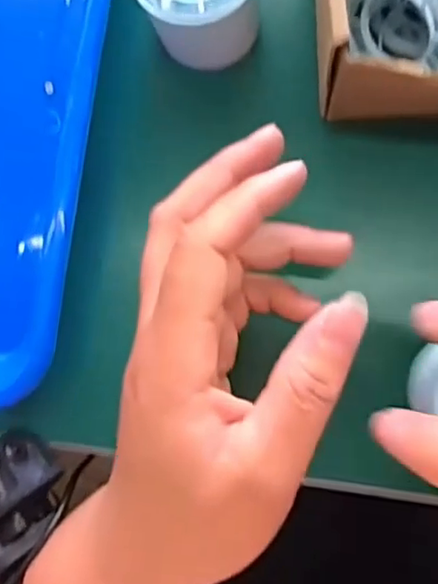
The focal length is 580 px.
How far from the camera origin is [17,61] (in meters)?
0.278

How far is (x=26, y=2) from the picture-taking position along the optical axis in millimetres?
281

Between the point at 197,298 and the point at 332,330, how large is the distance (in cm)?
4.4

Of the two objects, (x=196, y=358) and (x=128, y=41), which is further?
(x=128, y=41)

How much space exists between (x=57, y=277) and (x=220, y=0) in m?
0.134

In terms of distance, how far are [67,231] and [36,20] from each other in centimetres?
11.6

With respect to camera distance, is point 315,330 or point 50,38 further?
point 50,38

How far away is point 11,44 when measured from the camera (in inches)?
10.98

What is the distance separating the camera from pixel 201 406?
189mm

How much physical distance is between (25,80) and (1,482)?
0.183m

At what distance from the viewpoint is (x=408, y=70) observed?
0.199m

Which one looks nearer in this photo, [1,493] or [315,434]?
[315,434]

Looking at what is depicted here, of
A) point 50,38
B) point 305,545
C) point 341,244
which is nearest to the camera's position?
point 341,244

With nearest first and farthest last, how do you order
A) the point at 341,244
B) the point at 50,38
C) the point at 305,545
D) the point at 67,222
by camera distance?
1. the point at 341,244
2. the point at 67,222
3. the point at 50,38
4. the point at 305,545

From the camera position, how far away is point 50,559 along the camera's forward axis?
24.6 centimetres

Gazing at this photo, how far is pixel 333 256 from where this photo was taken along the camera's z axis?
22.8 cm

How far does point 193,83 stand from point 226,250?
0.146 m

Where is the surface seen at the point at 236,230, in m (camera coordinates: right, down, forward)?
(0.006, -0.021, 0.188)

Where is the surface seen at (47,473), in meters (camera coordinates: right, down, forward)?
(-0.074, 0.076, 0.264)

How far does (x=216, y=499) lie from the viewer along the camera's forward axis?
0.188m

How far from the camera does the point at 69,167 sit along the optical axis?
24.8cm

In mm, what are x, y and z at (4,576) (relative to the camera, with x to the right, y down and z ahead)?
(-85, 111, 250)

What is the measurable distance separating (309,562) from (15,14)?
341 mm
